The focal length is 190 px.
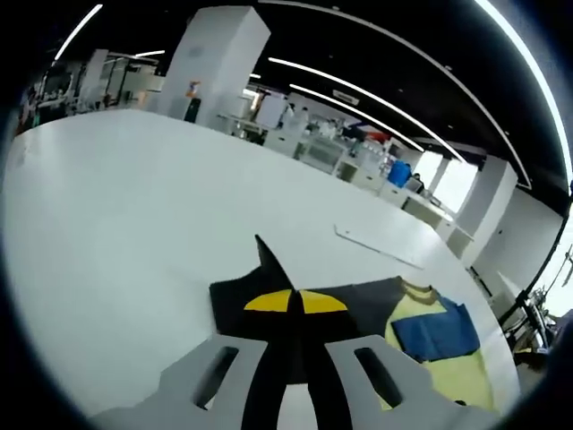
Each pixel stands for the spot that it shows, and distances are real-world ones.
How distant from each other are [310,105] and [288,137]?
488.0 centimetres

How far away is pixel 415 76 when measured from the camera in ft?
7.714

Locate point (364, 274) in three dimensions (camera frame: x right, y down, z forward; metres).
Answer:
(0.131, 0.119, 0.325)

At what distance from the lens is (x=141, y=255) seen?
173mm

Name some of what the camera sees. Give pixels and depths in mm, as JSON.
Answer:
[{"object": "dark sleeve", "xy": [372, 303], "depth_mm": 259}, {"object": "worktop", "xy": [134, 206], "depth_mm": 231}]

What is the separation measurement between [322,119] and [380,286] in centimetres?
668.6

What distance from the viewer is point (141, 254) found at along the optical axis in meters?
0.174

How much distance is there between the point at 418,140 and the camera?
5.530m

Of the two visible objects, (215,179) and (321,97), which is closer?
(215,179)

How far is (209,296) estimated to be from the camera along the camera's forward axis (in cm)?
17.8

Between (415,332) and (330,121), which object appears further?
(330,121)

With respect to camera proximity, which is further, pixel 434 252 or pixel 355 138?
pixel 355 138

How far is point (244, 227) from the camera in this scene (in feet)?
1.043

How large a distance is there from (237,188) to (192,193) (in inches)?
4.65

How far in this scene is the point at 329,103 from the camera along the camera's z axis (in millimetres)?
5975

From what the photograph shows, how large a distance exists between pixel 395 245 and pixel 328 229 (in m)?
0.239

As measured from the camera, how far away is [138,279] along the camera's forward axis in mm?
146

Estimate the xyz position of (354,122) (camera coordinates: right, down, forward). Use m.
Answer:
(2.209, -3.255, 6.226)
